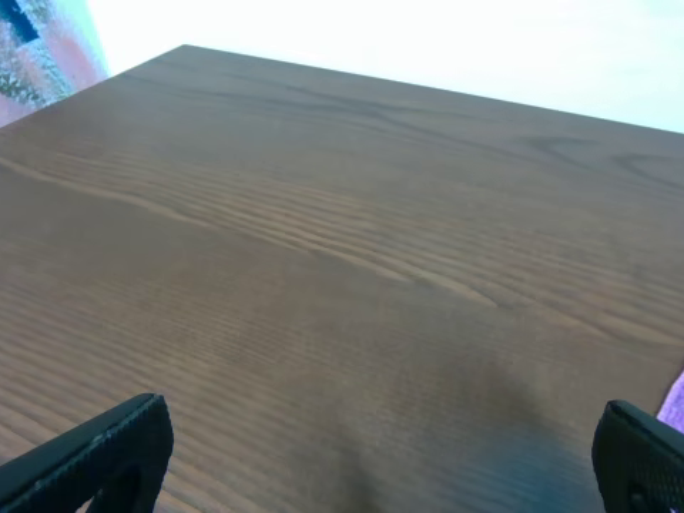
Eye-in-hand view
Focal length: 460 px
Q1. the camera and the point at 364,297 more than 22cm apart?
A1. Yes.

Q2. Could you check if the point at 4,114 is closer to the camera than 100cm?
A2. Yes.

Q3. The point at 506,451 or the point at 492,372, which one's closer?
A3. The point at 506,451.

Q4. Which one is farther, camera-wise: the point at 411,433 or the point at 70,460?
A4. The point at 411,433.

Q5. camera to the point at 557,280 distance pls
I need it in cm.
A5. 32.5cm.

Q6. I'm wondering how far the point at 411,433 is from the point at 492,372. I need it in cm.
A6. 6.4cm.

